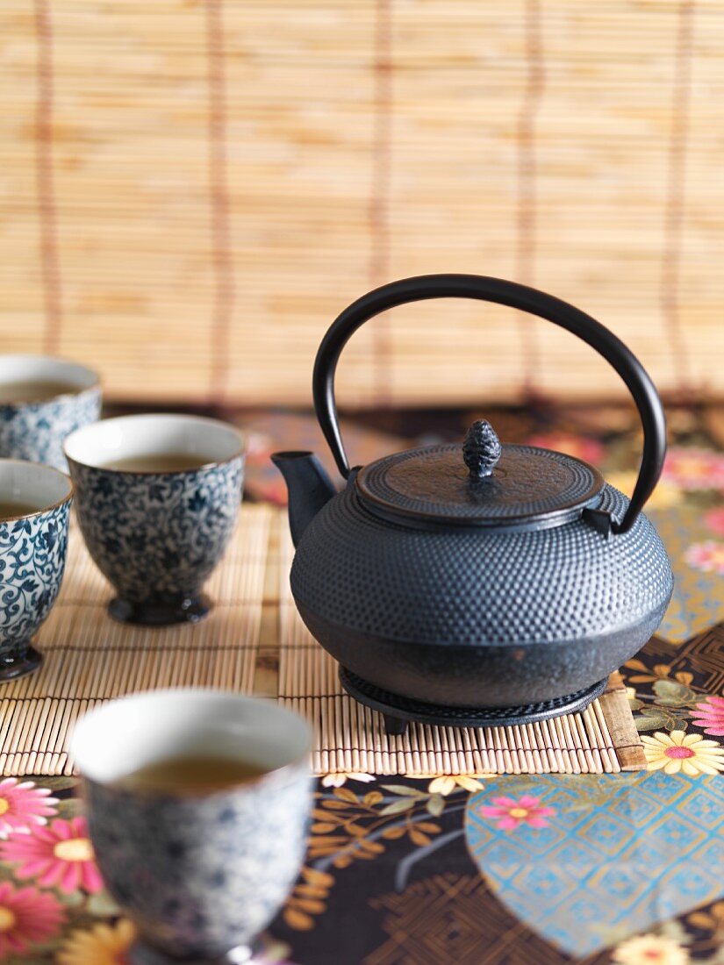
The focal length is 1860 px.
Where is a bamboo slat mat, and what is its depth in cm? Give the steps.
Position in the image: (440, 745)
Edges: (278, 684), (643, 765)
Size in the image = √((643 − 278)² + (765 − 684)²) = 374 px
True size ≈ 15.7 cm
Depth = focal length × true size ÷ size in the image = 1860 × 15.7 ÷ 374 = 78.1 cm
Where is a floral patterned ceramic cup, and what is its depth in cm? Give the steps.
Position in the image: (156, 510)
Edges: (154, 415), (161, 624)
Size in the image = √((161 − 154)² + (624 − 415)²) = 209 px
True size ≈ 9.8 cm
Depth = focal length × true size ÷ size in the image = 1860 × 9.8 ÷ 209 = 87.2 cm
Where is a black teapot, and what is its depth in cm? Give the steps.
Position in the image: (476, 548)
Edges: (415, 278), (515, 722)
Size in the image = √((515 − 415)² + (722 − 278)²) = 455 px
True size ≈ 18.3 cm
Depth = focal length × true size ÷ size in the image = 1860 × 18.3 ÷ 455 = 74.8 cm
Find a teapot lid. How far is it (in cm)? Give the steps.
Position in the image: (479, 485)
Edges: (355, 483), (602, 485)
Size in the image = √((602 − 355)² + (485 − 483)²) = 247 px
True size ≈ 10.2 cm
Depth = focal length × true size ÷ size in the image = 1860 × 10.2 ÷ 247 = 76.8 cm
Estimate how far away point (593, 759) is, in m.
0.768
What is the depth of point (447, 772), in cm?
75.9
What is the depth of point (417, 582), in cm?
73.4
